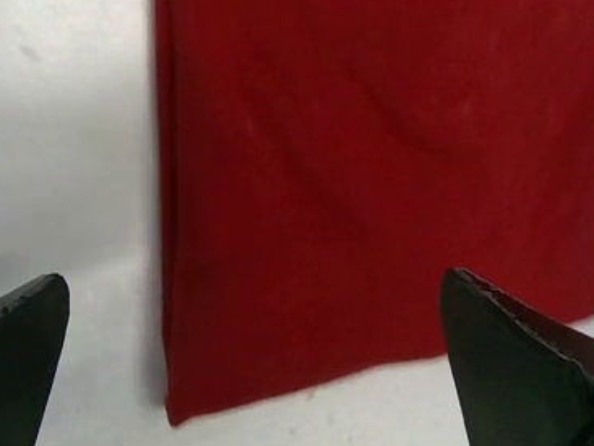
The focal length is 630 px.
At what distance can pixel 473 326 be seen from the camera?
0.126 m

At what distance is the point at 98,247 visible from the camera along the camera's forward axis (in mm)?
203

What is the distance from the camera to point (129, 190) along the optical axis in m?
0.205

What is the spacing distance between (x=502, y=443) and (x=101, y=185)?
0.140m

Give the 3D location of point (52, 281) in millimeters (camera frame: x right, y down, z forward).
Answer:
(-54, 13, 139)

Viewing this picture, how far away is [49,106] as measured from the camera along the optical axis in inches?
7.37

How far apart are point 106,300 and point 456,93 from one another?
0.157 meters

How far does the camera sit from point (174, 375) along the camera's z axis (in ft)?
0.727

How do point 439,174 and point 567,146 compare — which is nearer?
point 439,174

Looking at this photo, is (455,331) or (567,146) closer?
(455,331)

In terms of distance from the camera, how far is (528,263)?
302mm

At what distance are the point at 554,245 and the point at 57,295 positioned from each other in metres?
0.245

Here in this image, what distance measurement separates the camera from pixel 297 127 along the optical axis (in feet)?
0.732

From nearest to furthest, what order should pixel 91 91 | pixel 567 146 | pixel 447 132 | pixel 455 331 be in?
1. pixel 455 331
2. pixel 91 91
3. pixel 447 132
4. pixel 567 146

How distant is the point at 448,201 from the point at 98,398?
0.156 metres

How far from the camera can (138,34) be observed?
0.642 ft

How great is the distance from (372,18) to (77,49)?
10.5cm

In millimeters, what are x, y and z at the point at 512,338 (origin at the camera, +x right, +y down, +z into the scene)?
(35, 19, 106)

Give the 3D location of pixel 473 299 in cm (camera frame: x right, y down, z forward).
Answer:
(3.5, 1.5, 12.8)

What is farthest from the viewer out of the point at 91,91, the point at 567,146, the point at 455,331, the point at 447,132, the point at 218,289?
the point at 567,146

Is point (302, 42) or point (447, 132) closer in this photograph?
point (302, 42)

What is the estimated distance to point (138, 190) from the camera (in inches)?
8.12

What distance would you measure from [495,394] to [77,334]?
14.0 cm
